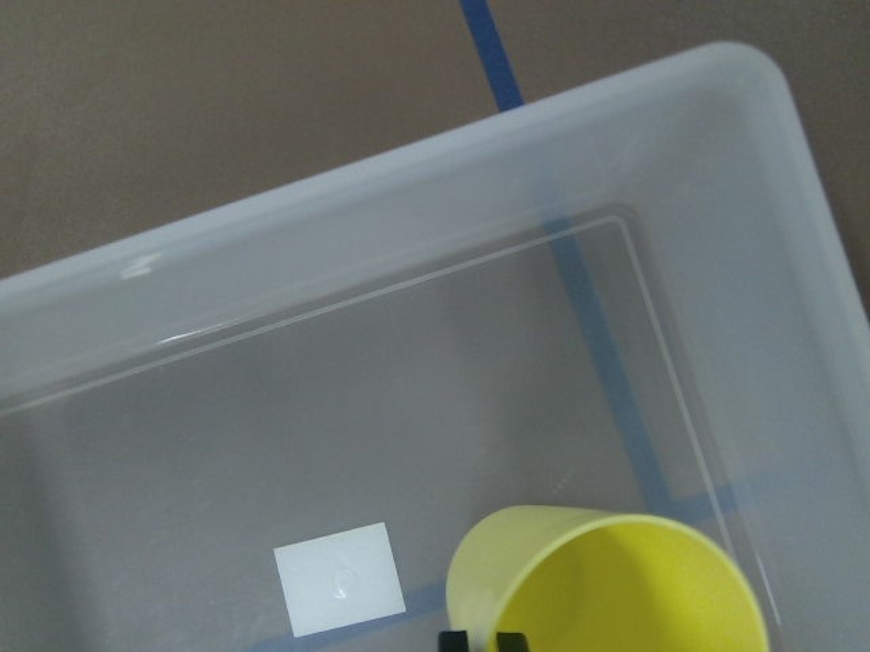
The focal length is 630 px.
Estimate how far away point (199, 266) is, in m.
0.175
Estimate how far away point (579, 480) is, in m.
0.240
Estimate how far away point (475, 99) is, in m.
0.252
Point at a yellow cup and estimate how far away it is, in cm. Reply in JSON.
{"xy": [585, 580], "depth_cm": 22.9}
